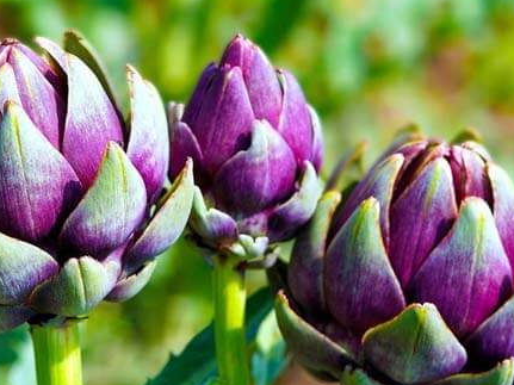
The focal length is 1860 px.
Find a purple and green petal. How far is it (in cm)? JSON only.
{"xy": [25, 179], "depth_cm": 53.2}
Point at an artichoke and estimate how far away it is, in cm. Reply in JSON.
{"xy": [431, 286], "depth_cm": 56.5}
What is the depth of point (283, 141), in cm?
58.9
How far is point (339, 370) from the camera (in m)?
0.587
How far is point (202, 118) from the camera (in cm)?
58.9
